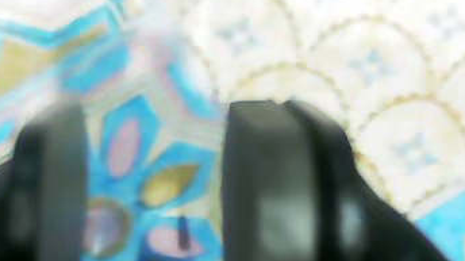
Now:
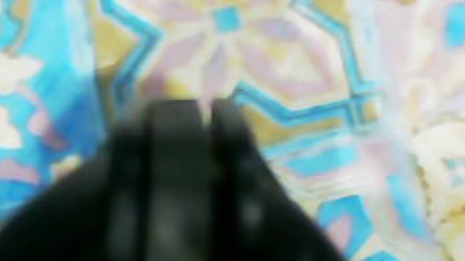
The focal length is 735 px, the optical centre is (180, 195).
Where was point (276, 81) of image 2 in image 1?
[29, 7]
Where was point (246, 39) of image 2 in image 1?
out of view
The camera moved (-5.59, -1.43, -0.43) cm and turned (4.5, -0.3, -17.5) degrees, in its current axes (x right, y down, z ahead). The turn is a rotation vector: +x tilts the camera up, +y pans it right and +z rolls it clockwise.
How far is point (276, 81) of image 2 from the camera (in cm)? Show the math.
Same point in image 1: (29, 7)
Lens distortion: small
With the camera's turn undone = (29, 7) rotated by (-4.5, 0.3, 17.5) degrees = (89, 32)
Shift in x = 89 - 276 = -187 px
Pixels from centre = 89 - 180 = -91 px
Depth = (focal length × move right - pixels from centre × move ahead) / shift = (735 × (-5.59) - (-91) × (-0.43)) / (-187) = (-4108.65 - 39.13) / (-187) = -4147.78 / (-187) = 22.2 cm
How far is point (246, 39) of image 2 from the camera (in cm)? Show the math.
Same point in image 1: out of view, so can't triangulate
Depth ≈ 22.6 cm
